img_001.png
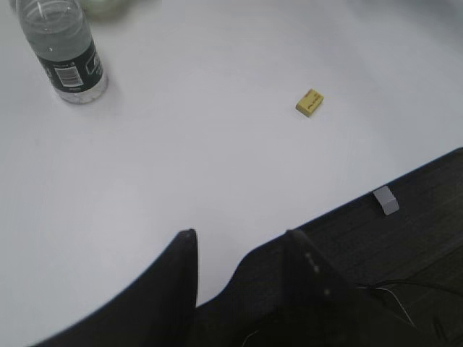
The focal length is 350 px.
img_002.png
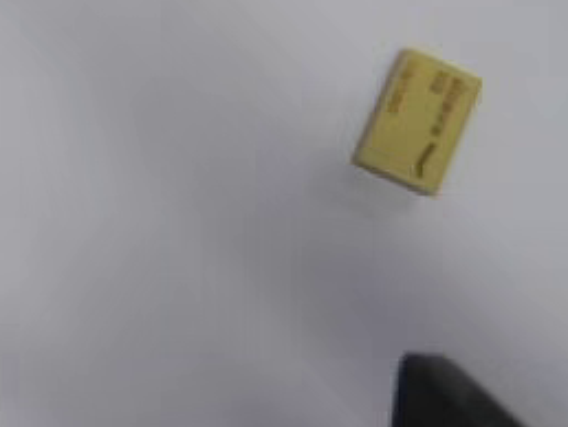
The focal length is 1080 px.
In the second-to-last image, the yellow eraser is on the right.
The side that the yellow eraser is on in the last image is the right.
